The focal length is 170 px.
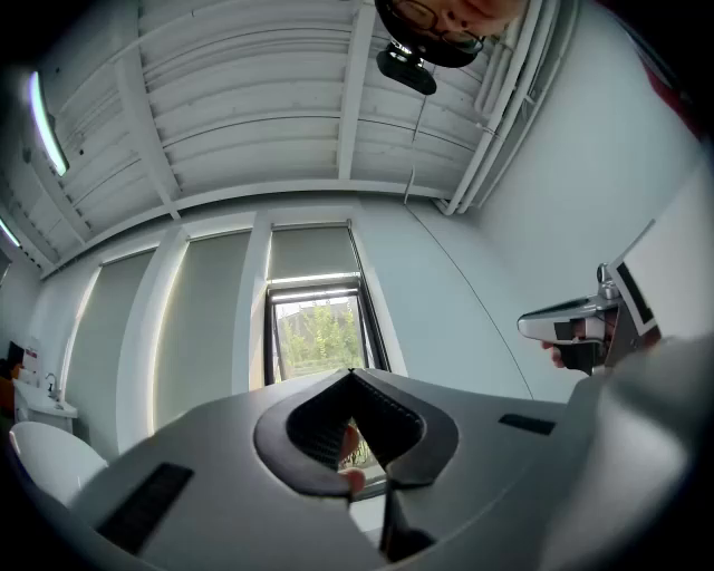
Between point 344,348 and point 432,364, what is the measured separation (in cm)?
72.1

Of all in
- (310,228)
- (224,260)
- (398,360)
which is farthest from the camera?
(310,228)

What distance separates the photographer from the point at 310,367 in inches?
48.48

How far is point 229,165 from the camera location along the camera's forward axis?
1.107 m

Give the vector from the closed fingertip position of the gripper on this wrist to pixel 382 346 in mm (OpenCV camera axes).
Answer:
(167, 344, 954)

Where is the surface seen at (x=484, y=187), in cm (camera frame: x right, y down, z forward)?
(151.8, -115.4, 152.8)

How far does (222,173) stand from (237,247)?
28.84 inches

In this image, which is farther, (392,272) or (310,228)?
(310,228)

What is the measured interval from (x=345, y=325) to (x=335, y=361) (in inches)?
12.21

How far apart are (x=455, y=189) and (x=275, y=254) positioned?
2.176 m

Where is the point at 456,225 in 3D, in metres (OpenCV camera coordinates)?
(1.125, -0.668, 1.649)

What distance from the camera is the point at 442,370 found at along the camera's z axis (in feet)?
2.612

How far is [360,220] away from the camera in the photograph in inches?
54.35

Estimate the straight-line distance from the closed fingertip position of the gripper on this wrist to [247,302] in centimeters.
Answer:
95.5

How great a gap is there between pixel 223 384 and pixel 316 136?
6.381 ft

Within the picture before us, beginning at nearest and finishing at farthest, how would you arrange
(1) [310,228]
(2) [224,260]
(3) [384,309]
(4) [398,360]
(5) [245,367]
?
(5) [245,367]
(4) [398,360]
(3) [384,309]
(2) [224,260]
(1) [310,228]

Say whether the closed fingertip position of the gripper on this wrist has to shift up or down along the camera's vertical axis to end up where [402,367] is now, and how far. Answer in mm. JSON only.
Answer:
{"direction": "down", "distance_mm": 380}

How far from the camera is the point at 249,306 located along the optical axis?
32.92 inches

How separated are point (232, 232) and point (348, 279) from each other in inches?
46.90

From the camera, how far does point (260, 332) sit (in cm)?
93.5

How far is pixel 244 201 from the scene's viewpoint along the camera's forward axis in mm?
1344

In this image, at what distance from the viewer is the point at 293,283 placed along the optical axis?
1.233m

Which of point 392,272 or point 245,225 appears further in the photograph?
point 245,225

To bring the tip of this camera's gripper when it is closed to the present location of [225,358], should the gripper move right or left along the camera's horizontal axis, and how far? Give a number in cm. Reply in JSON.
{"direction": "left", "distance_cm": 80.3}

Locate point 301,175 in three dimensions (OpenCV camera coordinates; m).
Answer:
(-0.500, -1.033, 1.374)

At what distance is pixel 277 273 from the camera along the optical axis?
1.221m

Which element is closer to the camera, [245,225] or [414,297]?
[414,297]
